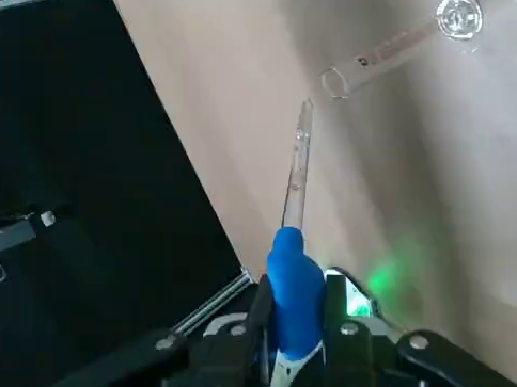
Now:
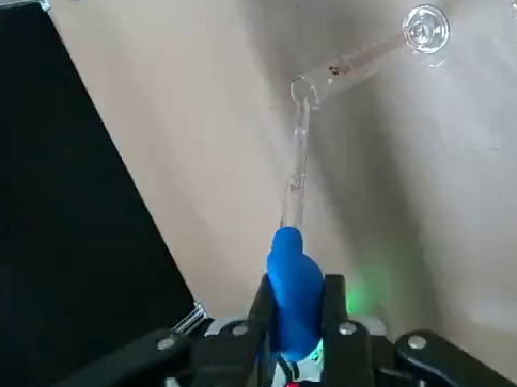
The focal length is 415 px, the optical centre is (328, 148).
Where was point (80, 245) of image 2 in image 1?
[139, 211]
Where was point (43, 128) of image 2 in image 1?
[106, 103]
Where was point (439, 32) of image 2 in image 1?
[472, 19]
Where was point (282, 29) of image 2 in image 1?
[322, 14]
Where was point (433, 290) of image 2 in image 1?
[462, 270]
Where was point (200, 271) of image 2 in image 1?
[245, 240]
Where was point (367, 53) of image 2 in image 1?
[397, 43]
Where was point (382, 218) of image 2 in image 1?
[415, 198]
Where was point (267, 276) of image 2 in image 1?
on the gripper
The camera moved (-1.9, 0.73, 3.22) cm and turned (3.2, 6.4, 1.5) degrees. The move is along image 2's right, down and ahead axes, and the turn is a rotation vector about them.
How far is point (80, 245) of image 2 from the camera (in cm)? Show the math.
In image 1: (139, 211)
Lens distortion: small
Corrected for the turn = (139, 211) rotated by (-3.2, -6.4, -1.5) degrees = (79, 245)
Disparity in x = 79 - 80 = -1 px, too small to triangulate
Estimated depth ≈ 127.4 cm
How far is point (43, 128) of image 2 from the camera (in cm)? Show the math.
In image 1: (106, 103)
Lens distortion: small
Corrected for the turn = (106, 103) rotated by (-3.2, -6.4, -1.5) degrees = (43, 131)
Disparity in y = 131 - 128 = 3 px, too small to triangulate
Estimated depth ≈ 119.7 cm
